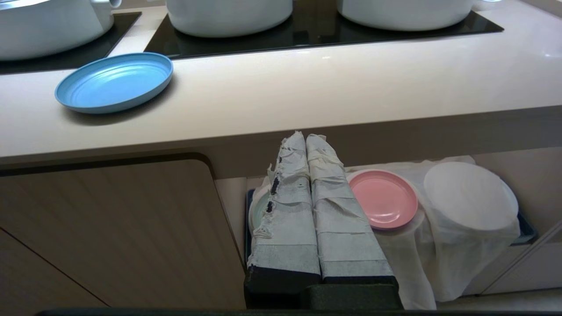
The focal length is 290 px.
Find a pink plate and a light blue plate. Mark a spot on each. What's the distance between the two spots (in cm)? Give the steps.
Pink plate: pixel (383, 199), depth: about 80.7 cm
Light blue plate: pixel (114, 82), depth: about 53.2 cm
Gap across the image: about 65.4 cm
Depth gap = 80.7 - 53.2 = 27.5 cm
Straight-line distance = sqrt(gap across the image^2 + depth gap^2) = sqrt(65.4^2 + 27.5^2) = 70.9 cm
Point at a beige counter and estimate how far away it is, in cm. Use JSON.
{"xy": [308, 97], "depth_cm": 46.8}
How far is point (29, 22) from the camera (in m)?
0.569
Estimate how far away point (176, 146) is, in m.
0.411
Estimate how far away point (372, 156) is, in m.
0.467
